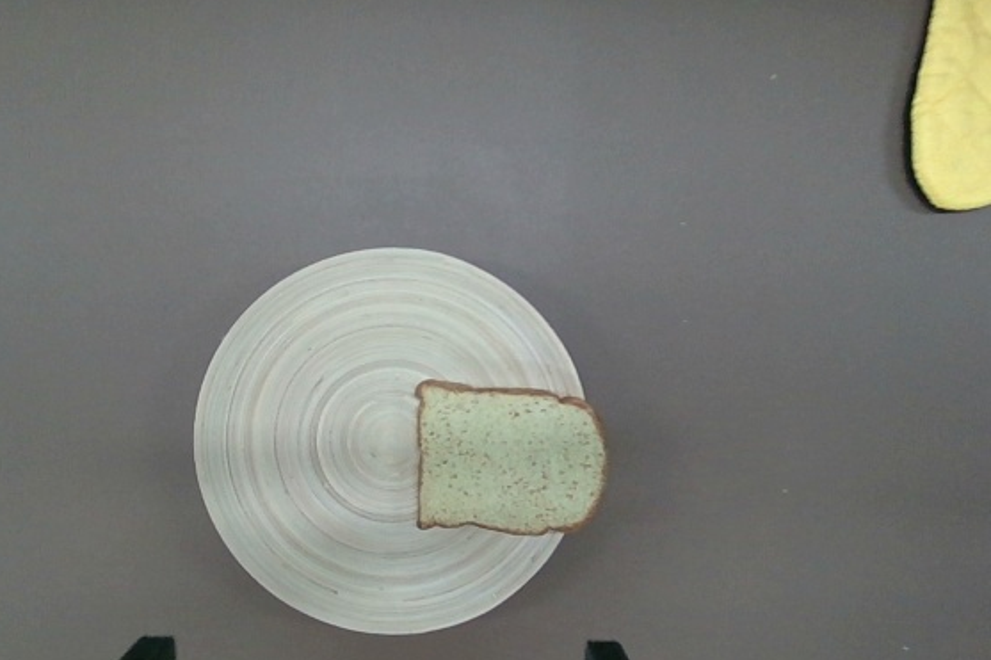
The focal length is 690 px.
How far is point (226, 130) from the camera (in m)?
0.527
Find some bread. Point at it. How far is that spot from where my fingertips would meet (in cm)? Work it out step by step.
Where the fingertips would meet: pixel (384, 654), depth ≈ 16.4 cm
Bread: pixel (515, 458), depth ≈ 51.7 cm
Forward = object depth - fingertip depth = 51.7 - 16.4 = 35.3 cm
Right of the fingertips ≈ 7.6 cm
Down from the fingertips ≈ -1.4 cm
Straight-line distance = sqrt(forward^2 + right^2 + down^2) = sqrt(35.3^2 + 7.6^2 + (-1.4)^2) = 36.1 cm
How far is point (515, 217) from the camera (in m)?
0.538
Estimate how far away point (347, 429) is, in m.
0.552
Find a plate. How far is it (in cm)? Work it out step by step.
Position in the image: (305, 438)
Opposite edges: (354, 628), (413, 250)
Apparent size = sqrt((413 - 354)^2 + (628 - 250)^2) = 383 px
Real size ≈ 30.0 cm
Distance from the camera = focal length * real size / apparent size = 690 * 30.0 / 383 = 54.0 cm
